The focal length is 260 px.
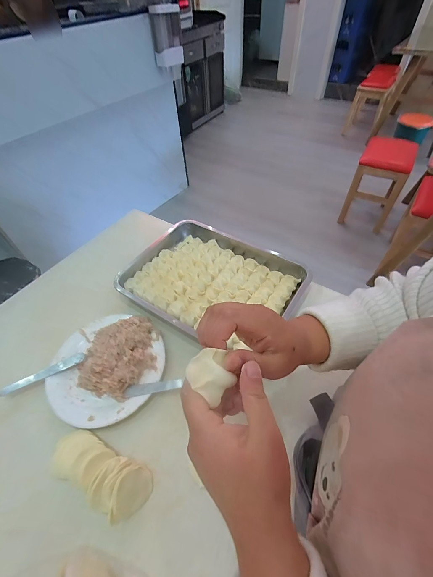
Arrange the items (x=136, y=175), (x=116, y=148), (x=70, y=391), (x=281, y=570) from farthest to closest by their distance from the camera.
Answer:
(x=136, y=175), (x=116, y=148), (x=70, y=391), (x=281, y=570)

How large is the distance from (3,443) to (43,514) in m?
0.151

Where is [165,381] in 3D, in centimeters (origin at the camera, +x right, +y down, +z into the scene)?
(-9.7, 17.5, 49.2)

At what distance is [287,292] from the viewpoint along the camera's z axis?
604 mm

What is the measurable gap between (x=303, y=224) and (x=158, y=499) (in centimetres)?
169.7

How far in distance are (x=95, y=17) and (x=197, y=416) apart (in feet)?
5.826

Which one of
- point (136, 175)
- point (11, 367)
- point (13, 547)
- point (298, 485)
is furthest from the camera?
point (136, 175)

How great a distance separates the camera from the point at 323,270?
156.9cm

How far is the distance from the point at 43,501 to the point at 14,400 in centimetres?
19.0

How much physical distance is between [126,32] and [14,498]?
1.783 metres

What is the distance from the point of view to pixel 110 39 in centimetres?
129.3

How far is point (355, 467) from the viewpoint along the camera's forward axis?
20.0 cm

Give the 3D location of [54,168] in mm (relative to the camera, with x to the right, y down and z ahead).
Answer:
(-895, -663, 1444)

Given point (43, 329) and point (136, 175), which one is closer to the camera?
point (43, 329)

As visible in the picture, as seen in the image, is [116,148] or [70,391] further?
[116,148]

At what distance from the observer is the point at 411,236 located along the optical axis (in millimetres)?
1280

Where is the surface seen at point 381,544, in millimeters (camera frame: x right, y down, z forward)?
(100, 156, 159)

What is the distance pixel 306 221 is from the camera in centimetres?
178.9

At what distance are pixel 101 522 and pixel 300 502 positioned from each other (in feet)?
0.934

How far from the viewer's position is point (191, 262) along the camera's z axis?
67.1 centimetres

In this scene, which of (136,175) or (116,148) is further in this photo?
(136,175)

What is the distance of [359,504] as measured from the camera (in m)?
0.182

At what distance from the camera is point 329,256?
164.1 cm
